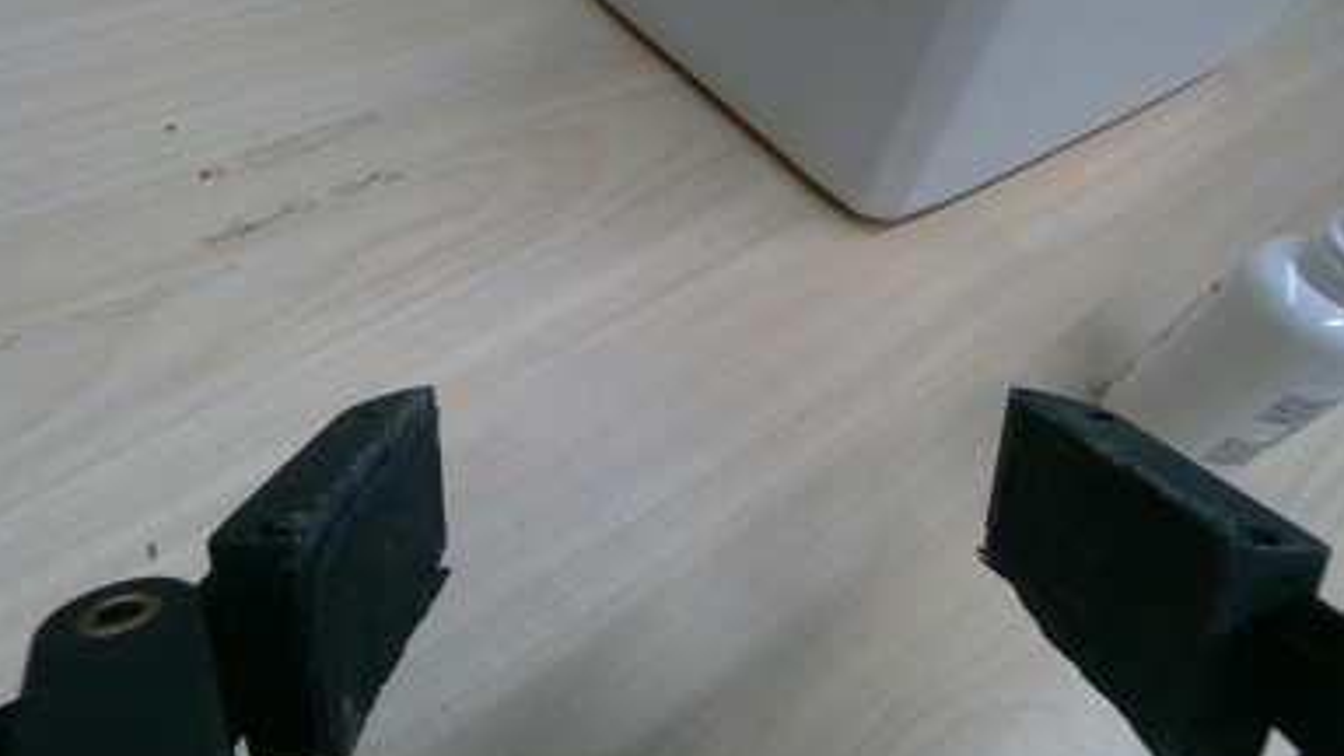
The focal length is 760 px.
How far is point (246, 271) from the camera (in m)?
0.18
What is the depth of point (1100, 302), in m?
0.20
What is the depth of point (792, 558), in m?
0.15
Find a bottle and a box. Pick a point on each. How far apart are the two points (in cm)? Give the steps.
Bottle: at (1268, 358), depth ≈ 13.9 cm
Box: at (939, 68), depth ≈ 16.4 cm
Offset across the image ≈ 8.2 cm
Depth offset = 16.4 - 13.9 = 2.5 cm
Total distance = √(offset across the image² + depth offset²) = √(8.2² + 2.5²) = 8.6 cm
